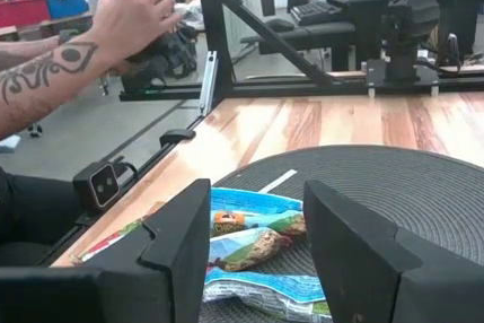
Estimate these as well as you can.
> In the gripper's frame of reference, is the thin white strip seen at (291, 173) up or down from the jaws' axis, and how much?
Down by 163 millimeters.
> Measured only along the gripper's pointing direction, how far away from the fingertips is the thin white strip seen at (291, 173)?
Around 326 millimeters.
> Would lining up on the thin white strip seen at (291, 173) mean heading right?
Yes.
